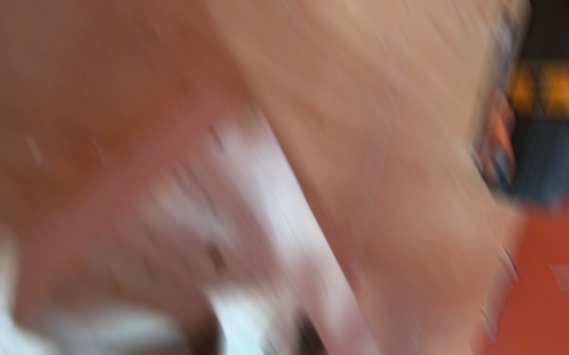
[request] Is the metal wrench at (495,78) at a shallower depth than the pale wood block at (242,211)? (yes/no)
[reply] No.
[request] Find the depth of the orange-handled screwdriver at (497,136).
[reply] 13.2 in.
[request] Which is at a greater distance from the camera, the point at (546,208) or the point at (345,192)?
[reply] The point at (546,208).
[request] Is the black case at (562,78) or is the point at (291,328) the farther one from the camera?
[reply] The black case at (562,78).
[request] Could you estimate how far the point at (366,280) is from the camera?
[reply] 9.7 in.
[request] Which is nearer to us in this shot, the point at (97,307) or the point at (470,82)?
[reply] The point at (97,307).
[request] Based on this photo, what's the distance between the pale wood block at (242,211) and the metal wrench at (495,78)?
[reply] 13.5 in.
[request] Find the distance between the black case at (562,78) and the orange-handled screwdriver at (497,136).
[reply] 3.1 in.
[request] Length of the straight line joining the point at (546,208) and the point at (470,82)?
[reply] 7.3 in.
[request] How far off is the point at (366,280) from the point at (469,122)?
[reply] 7.7 in.
